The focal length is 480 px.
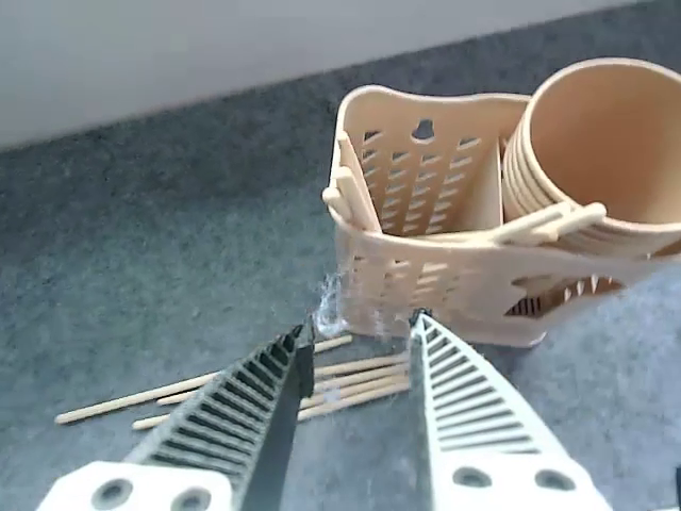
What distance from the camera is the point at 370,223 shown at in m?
0.181

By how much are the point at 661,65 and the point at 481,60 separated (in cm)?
16.1

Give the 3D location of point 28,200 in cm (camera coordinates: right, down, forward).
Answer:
(-24.0, -4.2, 37.0)

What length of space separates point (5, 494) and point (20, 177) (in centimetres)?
23.1

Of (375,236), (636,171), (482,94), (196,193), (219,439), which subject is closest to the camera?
(219,439)

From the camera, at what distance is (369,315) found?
0.278 metres

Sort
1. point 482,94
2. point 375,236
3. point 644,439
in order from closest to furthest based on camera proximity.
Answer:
point 375,236, point 644,439, point 482,94

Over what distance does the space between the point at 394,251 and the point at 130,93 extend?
0.300 m

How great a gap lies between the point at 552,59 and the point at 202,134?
0.314 meters

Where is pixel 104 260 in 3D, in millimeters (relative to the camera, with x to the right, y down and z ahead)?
(-171, 4, 349)

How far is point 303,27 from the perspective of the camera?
0.372 m

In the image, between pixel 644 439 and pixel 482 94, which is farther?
pixel 482 94

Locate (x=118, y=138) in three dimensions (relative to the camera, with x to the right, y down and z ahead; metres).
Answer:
(-0.182, -0.095, 0.395)

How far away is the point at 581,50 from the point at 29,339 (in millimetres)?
504

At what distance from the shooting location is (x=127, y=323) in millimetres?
330

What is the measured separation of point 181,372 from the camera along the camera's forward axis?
316mm

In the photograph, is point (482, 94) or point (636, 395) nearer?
point (636, 395)

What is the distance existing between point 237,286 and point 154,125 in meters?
0.165

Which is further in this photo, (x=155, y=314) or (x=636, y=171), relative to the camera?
(x=155, y=314)

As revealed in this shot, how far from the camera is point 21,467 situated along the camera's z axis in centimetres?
29.3

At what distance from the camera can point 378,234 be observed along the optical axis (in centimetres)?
18.4

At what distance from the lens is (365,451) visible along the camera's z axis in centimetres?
29.5

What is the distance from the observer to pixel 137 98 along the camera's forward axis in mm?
391
